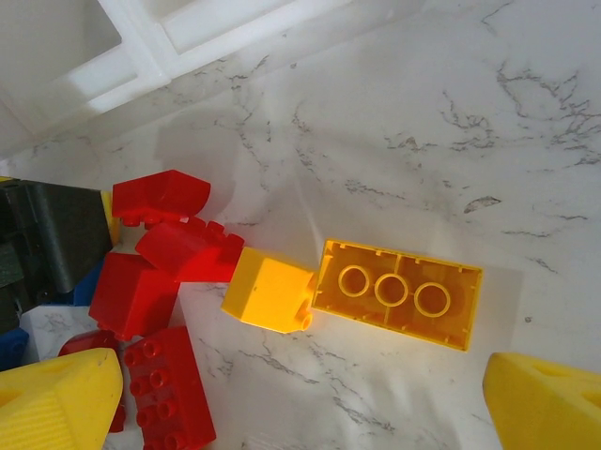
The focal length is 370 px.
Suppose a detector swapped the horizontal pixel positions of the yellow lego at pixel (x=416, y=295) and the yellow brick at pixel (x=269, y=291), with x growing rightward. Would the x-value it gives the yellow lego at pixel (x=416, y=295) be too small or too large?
too small
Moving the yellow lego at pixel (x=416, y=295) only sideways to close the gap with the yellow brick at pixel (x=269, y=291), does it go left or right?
left
